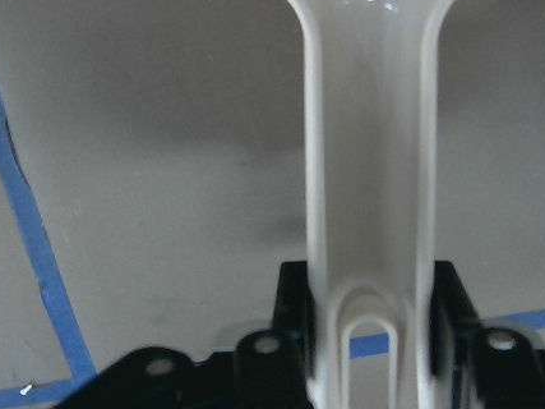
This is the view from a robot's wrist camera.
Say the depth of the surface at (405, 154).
15.5 centimetres

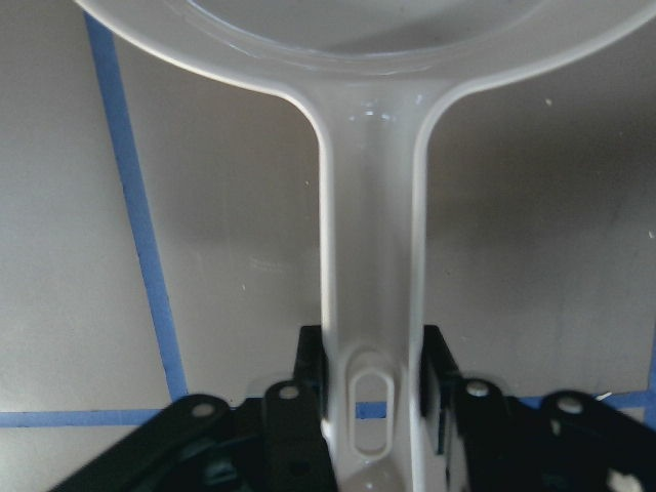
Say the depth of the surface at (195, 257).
21.9 centimetres

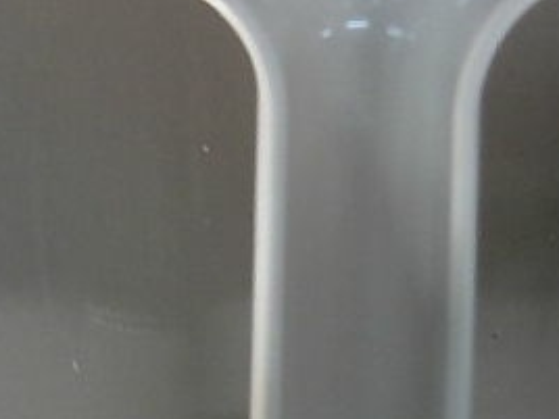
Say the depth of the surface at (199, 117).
20.4 centimetres

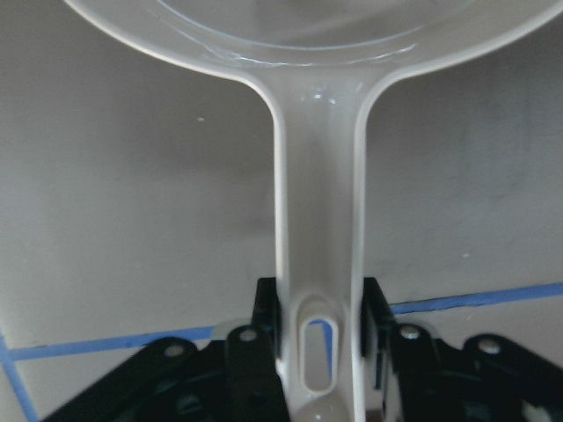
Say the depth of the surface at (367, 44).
18.8 centimetres

